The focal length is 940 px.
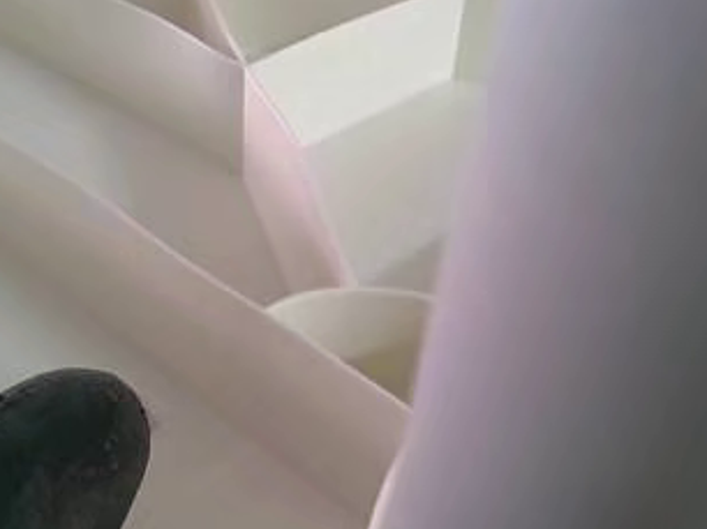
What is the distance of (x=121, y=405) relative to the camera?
0.097 metres

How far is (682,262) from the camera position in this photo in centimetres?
6.9

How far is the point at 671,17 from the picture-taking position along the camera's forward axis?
0.071 m

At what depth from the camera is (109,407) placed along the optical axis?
0.094m

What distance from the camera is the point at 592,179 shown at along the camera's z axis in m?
0.080

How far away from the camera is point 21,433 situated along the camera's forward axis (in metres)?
0.080
